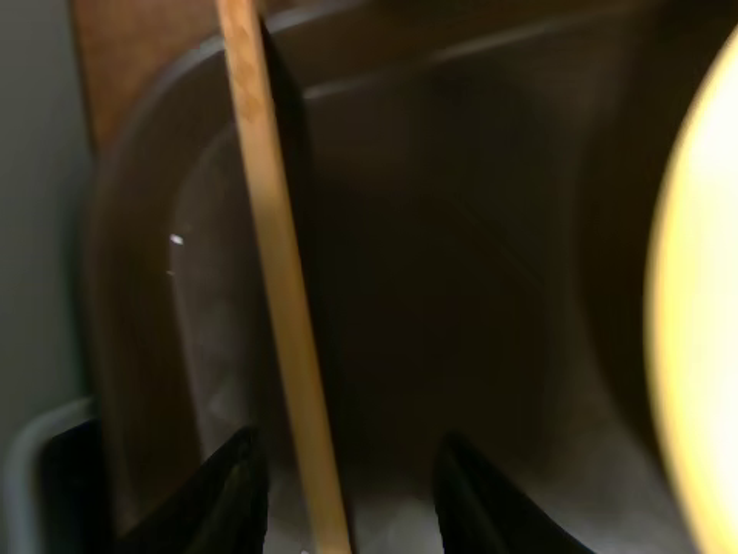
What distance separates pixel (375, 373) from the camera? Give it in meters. 0.112 meters
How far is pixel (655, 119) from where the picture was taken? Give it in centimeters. 10.6 centimeters
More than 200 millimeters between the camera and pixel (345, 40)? no
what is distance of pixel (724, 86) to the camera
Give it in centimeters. 8.7 centimeters
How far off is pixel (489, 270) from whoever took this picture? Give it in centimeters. 11.0 centimeters
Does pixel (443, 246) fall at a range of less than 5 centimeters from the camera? no
